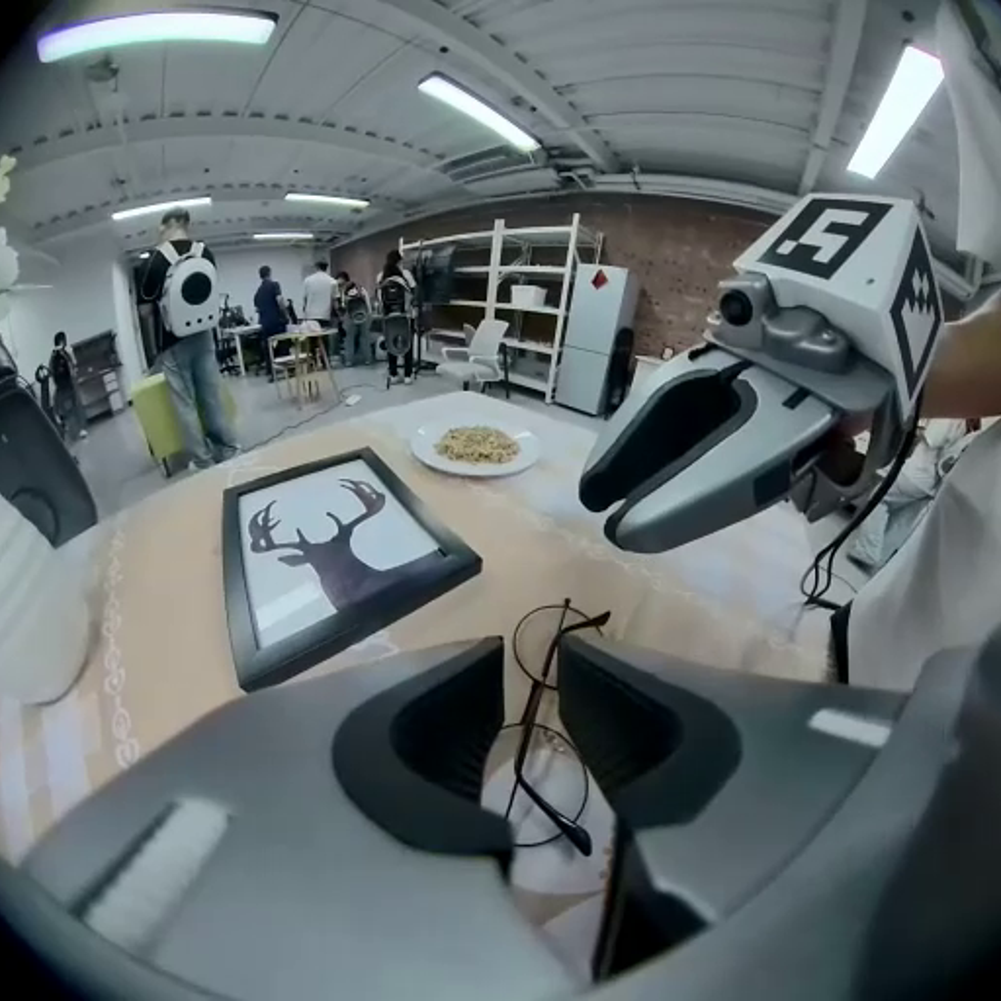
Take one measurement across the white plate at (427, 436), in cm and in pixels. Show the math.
Real size: about 14.9 cm
Opposite edges: (411, 444), (538, 444)
Size in pixels = 538 - 411 = 127 px
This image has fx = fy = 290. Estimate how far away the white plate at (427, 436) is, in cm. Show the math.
Distance from the camera = focal length * real size / size in pixels = 290 * 14.9 / 127 = 34.0 cm
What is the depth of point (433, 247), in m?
3.061
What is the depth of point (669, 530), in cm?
10.5
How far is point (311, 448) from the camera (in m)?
0.296
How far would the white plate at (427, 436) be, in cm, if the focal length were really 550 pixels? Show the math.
Distance from the camera = focal length * real size / size in pixels = 550 * 14.9 / 127 = 64.5 cm
